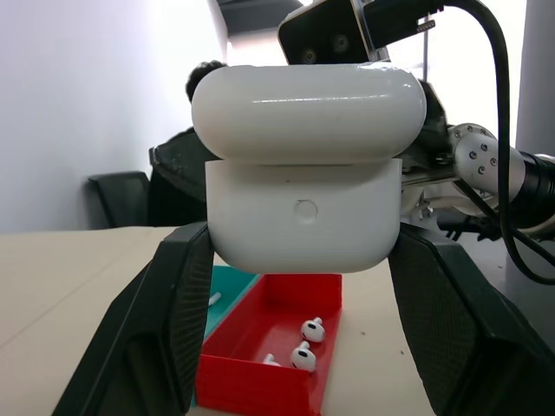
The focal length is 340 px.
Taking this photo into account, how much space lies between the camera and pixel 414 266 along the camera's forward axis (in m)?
0.083

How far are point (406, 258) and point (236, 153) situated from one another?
5.0cm

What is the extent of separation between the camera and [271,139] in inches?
2.92

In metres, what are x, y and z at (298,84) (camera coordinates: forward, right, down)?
(0.073, 0.004, -0.027)

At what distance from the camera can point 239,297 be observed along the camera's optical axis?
1.032ft

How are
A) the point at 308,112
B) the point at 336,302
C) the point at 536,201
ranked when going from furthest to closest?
the point at 336,302
the point at 536,201
the point at 308,112

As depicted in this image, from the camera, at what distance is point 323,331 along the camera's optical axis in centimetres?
31.3

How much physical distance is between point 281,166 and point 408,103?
3.2 cm

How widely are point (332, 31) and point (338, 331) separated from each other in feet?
0.939

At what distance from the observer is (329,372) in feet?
0.921

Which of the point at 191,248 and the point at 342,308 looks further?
the point at 342,308

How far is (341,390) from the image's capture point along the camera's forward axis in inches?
10.27

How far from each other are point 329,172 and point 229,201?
1.03 inches

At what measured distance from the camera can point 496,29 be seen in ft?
0.436

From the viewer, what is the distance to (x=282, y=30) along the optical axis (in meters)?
0.163

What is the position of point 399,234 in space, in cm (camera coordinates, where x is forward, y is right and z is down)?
(9.1, 3.2, 0.7)

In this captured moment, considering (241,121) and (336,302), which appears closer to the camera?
(241,121)

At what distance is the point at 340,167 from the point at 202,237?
0.038 metres

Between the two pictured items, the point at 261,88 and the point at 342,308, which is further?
the point at 342,308

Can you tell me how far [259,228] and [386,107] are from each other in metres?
0.041

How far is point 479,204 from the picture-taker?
22.8cm

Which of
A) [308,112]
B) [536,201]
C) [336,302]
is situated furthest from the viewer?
[336,302]

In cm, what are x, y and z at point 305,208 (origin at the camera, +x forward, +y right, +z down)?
(8.5, 0.7, 0.0)
